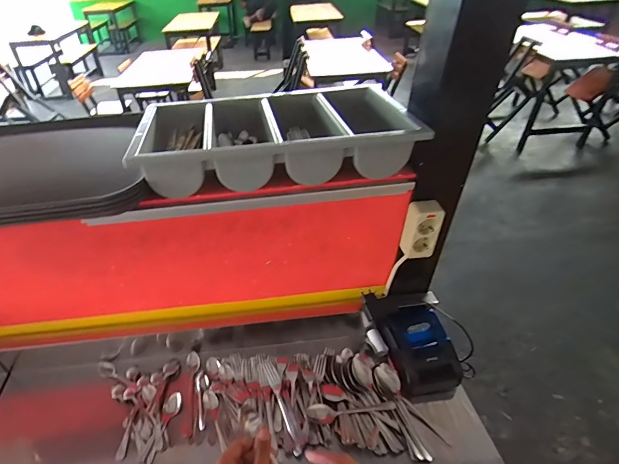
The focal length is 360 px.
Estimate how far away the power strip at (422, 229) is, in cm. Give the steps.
Opposite edges: (429, 200), (413, 259)
Physical size ≈ 12.0 cm
Size in the image = √((429 − 413)² + (259 − 200)²) = 61 px
Distance = focal length × physical size ÷ size in the image = 360 × 12.0 ÷ 61 = 70.8 cm
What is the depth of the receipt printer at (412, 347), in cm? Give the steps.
Opposite edges: (391, 296), (442, 400)
Physical size ≈ 25.1 cm
Size in the image = √((442 − 391)² + (400 − 296)²) = 116 px
Distance = focal length × physical size ÷ size in the image = 360 × 25.1 ÷ 116 = 77.9 cm
